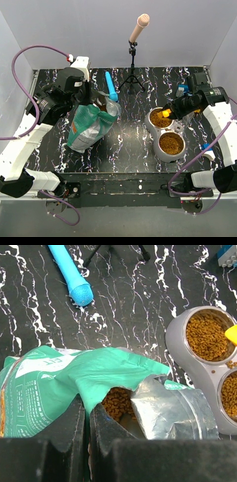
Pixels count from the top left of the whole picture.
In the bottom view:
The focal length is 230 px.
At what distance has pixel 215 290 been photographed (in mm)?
616

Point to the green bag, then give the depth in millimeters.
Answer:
(53, 387), 158 millimeters

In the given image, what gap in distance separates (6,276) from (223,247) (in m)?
0.536

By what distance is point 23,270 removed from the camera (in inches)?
20.17

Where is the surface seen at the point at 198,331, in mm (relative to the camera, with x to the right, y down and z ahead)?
(180, -72, 546)

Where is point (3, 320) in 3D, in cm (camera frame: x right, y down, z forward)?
(-25.3, -9.5, 48.1)

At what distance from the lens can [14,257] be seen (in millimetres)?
514

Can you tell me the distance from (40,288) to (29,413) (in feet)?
1.395

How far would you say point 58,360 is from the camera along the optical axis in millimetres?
182

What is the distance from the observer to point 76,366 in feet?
0.528

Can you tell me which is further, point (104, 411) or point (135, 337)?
point (135, 337)

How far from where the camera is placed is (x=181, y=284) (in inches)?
23.51

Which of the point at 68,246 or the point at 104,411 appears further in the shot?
the point at 68,246

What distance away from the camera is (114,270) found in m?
0.564

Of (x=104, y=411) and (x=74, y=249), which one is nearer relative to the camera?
(x=104, y=411)

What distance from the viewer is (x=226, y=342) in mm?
553

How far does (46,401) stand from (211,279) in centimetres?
59.4

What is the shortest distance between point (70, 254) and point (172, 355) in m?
0.341
